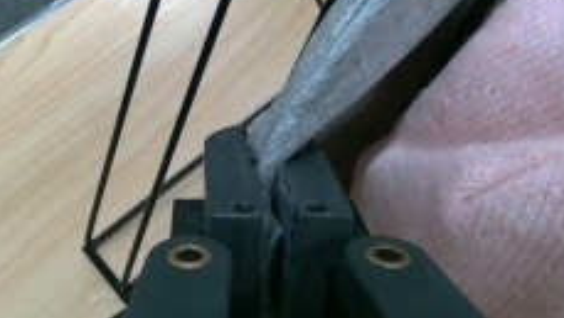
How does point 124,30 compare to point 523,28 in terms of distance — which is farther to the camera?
point 124,30

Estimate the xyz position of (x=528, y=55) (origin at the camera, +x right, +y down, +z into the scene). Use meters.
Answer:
(0.040, -0.017, 0.094)

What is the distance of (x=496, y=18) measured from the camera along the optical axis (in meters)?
0.10

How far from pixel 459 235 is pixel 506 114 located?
2.3cm

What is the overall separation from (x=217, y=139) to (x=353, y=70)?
3.3 cm

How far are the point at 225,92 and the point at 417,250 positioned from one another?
0.817 feet

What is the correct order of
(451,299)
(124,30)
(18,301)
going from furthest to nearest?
(124,30)
(18,301)
(451,299)

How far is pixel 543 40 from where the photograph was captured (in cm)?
9.3

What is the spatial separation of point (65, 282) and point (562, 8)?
0.23 meters

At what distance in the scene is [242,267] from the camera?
0.268ft

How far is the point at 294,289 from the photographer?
0.09 meters

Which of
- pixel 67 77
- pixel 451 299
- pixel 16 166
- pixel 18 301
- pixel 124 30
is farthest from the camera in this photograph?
pixel 124 30

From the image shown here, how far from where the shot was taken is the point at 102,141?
0.29m

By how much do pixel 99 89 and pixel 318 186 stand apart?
25.1 cm

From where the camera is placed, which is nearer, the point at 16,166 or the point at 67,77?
the point at 16,166

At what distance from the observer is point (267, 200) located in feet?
0.32

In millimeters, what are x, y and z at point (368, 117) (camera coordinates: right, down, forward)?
(20, -10, 129)

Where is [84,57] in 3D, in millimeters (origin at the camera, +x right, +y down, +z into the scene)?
(-124, -64, 320)

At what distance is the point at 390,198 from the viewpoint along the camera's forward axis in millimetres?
92

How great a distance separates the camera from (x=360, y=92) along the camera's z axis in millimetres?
107

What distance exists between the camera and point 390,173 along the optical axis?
0.309 feet

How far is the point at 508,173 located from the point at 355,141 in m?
0.05

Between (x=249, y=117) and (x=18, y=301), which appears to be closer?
(x=18, y=301)
